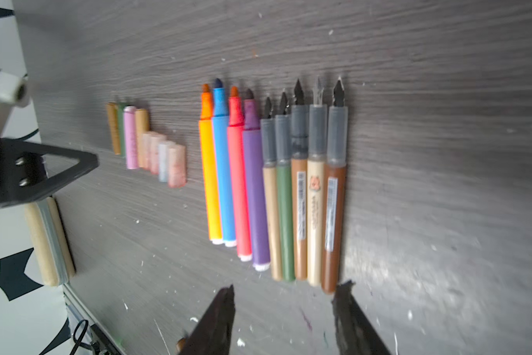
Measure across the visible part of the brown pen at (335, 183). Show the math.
Physical span ≈ 12.3 cm
Edge pixels: (331, 293), (339, 78)
Span in the image = √((339 − 331)² + (293 − 78)²) = 215 px
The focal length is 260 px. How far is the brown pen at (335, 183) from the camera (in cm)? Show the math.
Depth = focal length × physical span ÷ span in the image = 260 × 12.3 ÷ 215 = 14.9 cm
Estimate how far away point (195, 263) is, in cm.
26.9
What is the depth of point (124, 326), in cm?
43.4
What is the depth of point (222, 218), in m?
0.206
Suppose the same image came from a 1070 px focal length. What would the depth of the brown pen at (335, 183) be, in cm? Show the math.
Depth = focal length × physical span ÷ span in the image = 1070 × 12.3 ÷ 215 = 61.2 cm
